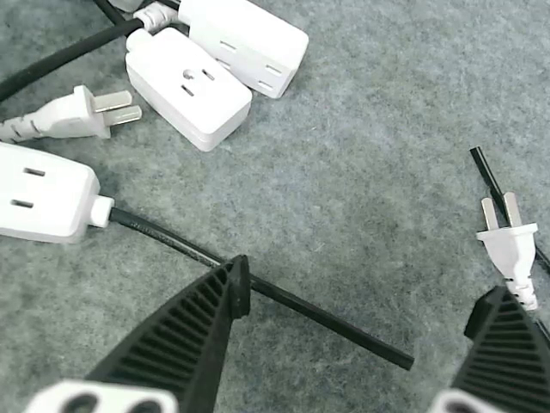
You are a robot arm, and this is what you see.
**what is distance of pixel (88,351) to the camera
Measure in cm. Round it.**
14

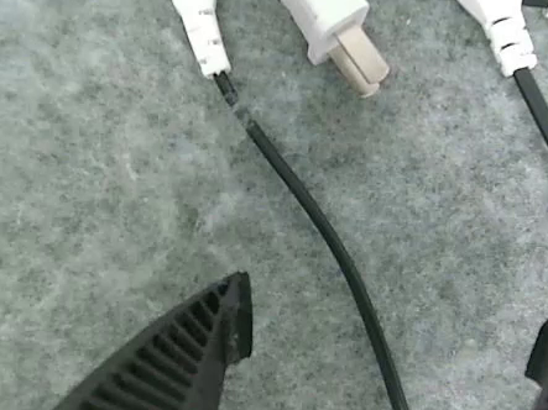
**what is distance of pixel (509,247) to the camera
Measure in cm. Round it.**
15

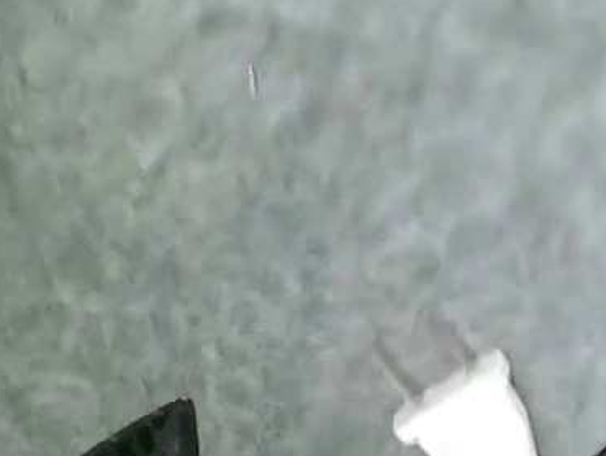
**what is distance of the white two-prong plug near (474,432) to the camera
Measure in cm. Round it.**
15

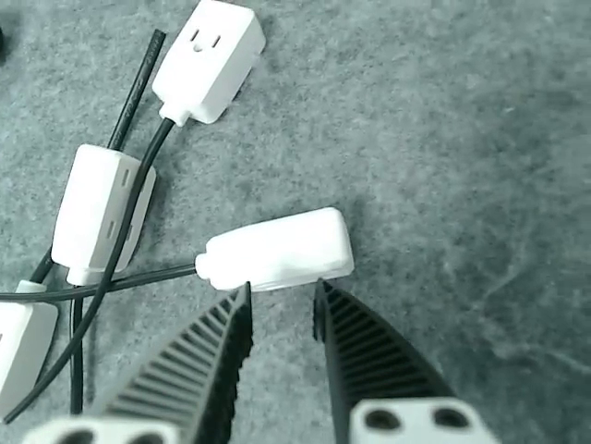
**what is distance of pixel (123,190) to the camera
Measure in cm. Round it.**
16

